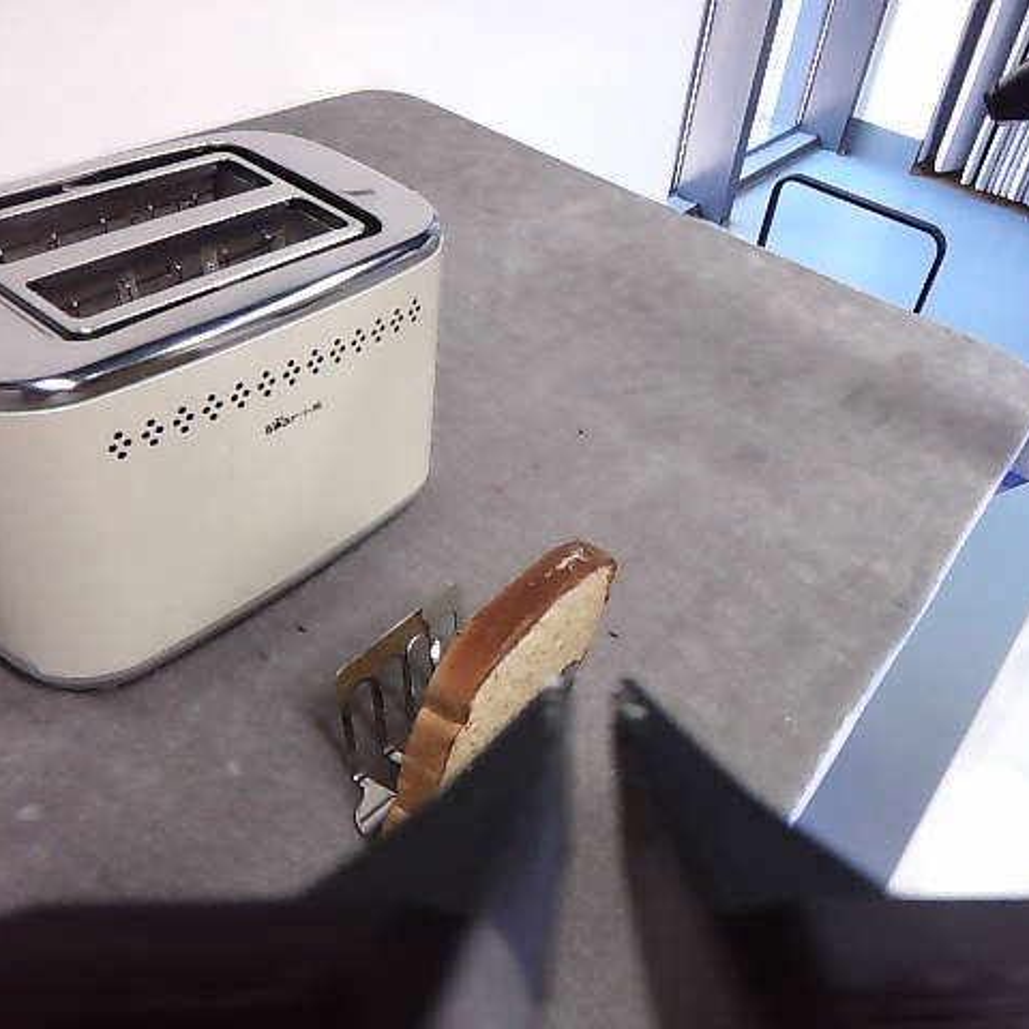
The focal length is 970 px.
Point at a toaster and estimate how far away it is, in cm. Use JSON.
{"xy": [172, 410], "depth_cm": 37.9}
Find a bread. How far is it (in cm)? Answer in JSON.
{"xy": [517, 654], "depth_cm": 33.3}
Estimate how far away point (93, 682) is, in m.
0.441
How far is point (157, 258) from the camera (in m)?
0.428
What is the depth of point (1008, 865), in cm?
46.7
